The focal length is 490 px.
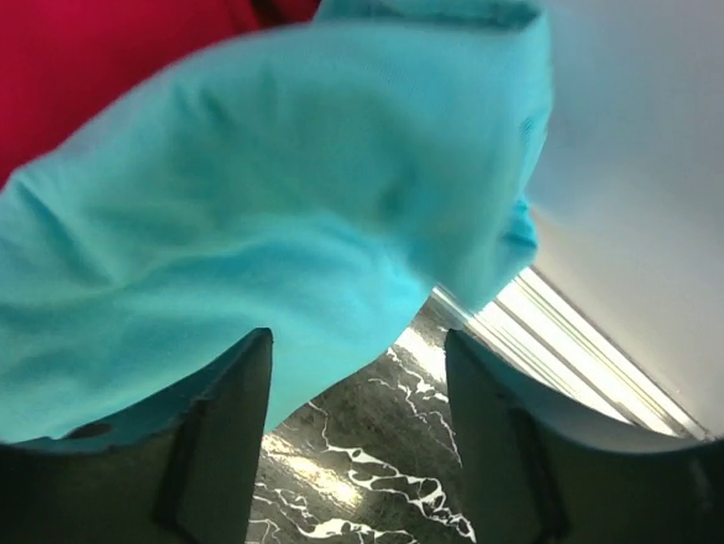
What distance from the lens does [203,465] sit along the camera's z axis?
87 millimetres

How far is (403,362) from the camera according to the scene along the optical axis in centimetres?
32.9

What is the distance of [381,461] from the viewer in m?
0.344

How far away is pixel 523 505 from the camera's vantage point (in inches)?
3.15

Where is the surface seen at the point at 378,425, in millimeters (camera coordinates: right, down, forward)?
(12, 108, 337)

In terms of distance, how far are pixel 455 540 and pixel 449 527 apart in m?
0.014

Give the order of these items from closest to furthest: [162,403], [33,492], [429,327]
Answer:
[33,492] → [162,403] → [429,327]

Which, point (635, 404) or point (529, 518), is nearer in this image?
point (529, 518)

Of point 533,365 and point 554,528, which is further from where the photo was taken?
point 533,365

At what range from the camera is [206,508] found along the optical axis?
0.088 m

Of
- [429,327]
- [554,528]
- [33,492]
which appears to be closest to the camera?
[33,492]

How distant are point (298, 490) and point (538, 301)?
0.707 ft

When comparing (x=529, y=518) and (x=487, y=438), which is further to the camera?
(x=487, y=438)

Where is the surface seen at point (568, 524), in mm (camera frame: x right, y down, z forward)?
(28, 34, 63)

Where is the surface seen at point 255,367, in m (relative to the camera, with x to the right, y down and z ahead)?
(-0.028, 0.025, 0.127)

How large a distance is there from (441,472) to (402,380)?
82 millimetres

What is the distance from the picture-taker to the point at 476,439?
0.370 feet

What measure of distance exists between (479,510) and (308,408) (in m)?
0.230

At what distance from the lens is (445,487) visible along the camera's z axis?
13.98 inches

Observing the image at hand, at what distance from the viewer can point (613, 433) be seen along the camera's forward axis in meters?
0.071

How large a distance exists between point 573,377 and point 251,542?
26.4 centimetres

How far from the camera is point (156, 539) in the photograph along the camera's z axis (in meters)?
0.068
